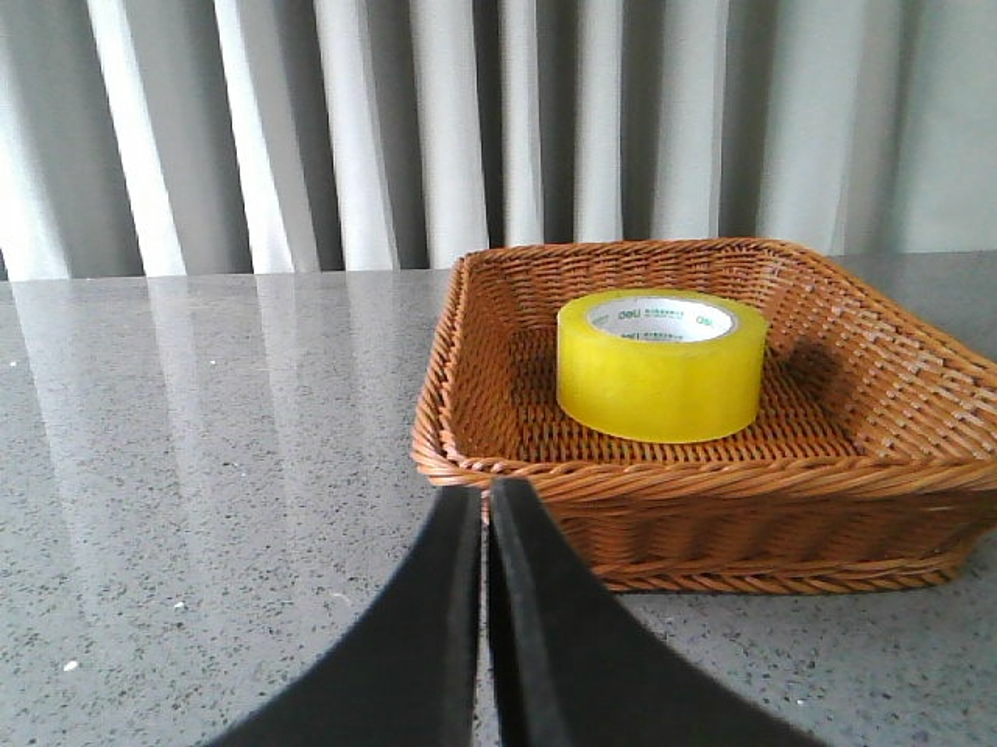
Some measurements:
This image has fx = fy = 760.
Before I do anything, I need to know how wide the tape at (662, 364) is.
108 millimeters
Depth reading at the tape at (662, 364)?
375 millimeters
